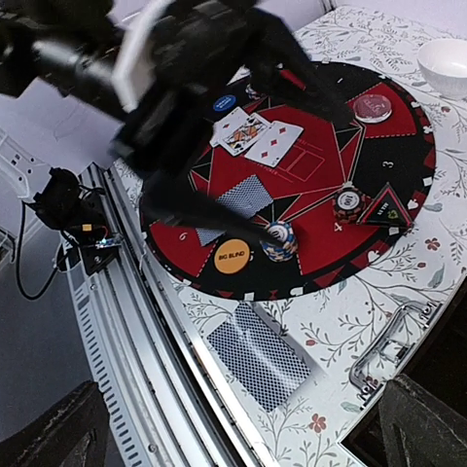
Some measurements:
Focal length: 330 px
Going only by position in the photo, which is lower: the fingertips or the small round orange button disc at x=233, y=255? the fingertips
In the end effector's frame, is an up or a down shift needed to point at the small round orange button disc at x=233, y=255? down
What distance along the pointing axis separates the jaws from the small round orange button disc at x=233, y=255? 307 mm
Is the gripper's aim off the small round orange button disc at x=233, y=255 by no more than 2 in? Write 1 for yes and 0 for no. 0
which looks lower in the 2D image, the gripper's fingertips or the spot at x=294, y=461 the spot at x=294, y=461
